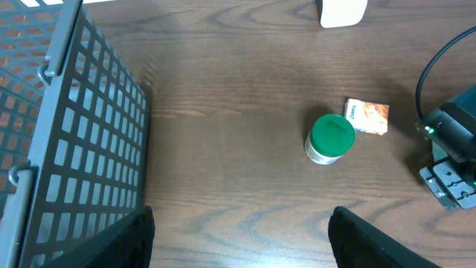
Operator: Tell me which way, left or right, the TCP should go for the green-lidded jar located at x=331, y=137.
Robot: Should be right.
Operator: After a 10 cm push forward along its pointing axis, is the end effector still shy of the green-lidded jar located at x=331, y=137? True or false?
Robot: True
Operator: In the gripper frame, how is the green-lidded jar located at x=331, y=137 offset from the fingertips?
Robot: It's 14.1 cm right, 9.5 cm down and 26.1 cm forward in the gripper's frame.
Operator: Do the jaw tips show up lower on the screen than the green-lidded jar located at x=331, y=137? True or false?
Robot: True.
